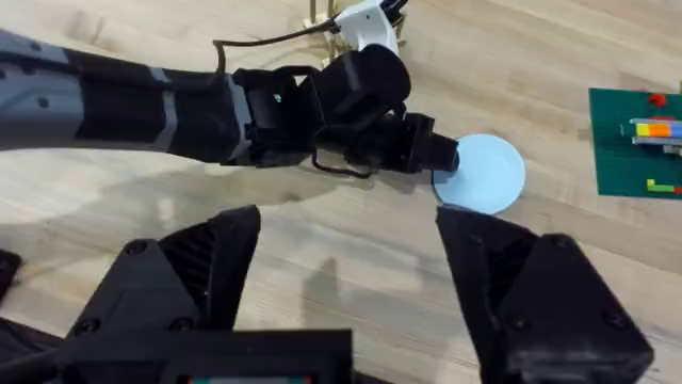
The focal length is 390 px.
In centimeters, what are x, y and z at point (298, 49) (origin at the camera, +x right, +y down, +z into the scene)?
(-6.8, -19.6, 56.0)

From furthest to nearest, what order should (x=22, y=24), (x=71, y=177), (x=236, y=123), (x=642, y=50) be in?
(x=642, y=50) → (x=22, y=24) → (x=71, y=177) → (x=236, y=123)

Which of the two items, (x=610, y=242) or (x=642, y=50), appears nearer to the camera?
(x=610, y=242)

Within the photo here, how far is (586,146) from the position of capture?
55.6 cm

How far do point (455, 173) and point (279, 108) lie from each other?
27.8cm

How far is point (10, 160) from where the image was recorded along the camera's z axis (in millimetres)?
500

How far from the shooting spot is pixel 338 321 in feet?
1.588

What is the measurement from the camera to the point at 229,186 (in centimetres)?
51.1

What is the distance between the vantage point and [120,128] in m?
0.269

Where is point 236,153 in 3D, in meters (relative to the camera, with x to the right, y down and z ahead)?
(-0.093, -0.028, 0.331)

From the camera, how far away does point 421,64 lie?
22.35 inches

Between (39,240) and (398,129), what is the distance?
0.457 metres

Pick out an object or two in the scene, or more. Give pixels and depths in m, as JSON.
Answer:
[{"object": "pale sky-blue plate", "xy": [485, 174], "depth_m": 0.522}]

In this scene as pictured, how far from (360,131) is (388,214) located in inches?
6.47

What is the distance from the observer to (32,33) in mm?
540

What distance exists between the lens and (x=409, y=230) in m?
0.513

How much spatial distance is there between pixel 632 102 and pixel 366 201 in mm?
424

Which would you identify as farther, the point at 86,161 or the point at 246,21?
the point at 246,21
